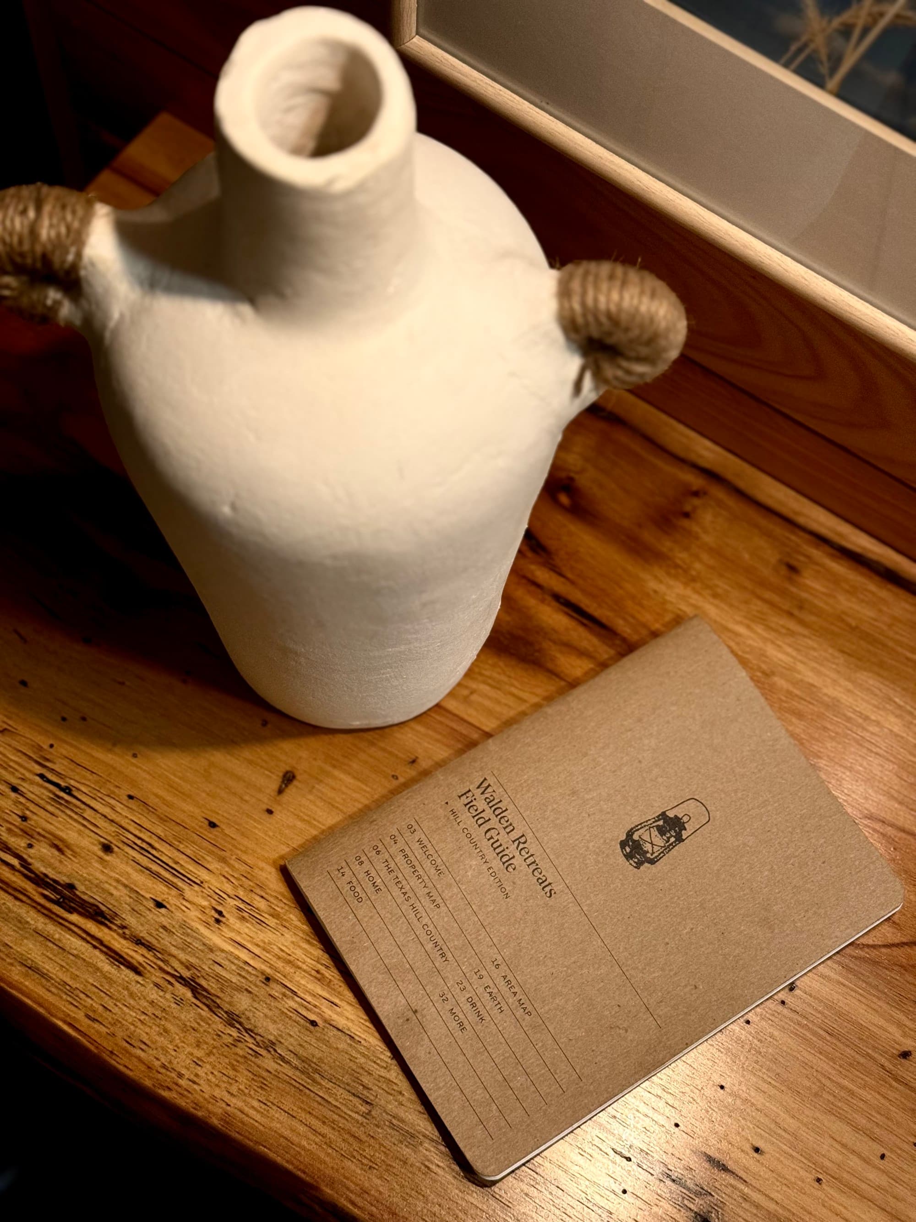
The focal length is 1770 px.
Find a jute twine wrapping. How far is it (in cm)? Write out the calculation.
Position in the image: (619, 321)
Edge pixels: (567, 265), (663, 369)
Apparent size = sqrt((663 - 567)^2 + (369 - 265)^2) = 142 px
Real size ≈ 4.1 cm
Distance = focal length * real size / apparent size = 1770 * 4.1 / 142 = 51.1 cm
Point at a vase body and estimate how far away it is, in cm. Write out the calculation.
Position in the image: (334, 375)
Edge pixels: (290, 13), (373, 722)
Apparent size = sqrt((373 - 290)^2 + (722 - 13)^2) = 714 px
Real size ≈ 20.1 cm
Distance = focal length * real size / apparent size = 1770 * 20.1 / 714 = 49.8 cm
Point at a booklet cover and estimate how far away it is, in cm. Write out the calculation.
Position in the image: (592, 893)
Edge pixels: (383, 1021), (808, 766)
Apparent size = sqrt((808 - 383)^2 + (1021 - 766)^2) = 496 px
Real size ≈ 18.7 cm
Distance = focal length * real size / apparent size = 1770 * 18.7 / 496 = 66.7 cm
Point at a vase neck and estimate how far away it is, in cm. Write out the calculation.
Position in the image: (317, 165)
Edge pixels: (307, 9), (324, 317)
Apparent size = sqrt((324 - 307)^2 + (317 - 9)^2) = 308 px
Real size ≈ 8.1 cm
Distance = focal length * real size / apparent size = 1770 * 8.1 / 308 = 46.5 cm
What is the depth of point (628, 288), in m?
0.506
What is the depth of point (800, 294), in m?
0.650
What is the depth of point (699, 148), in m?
0.627
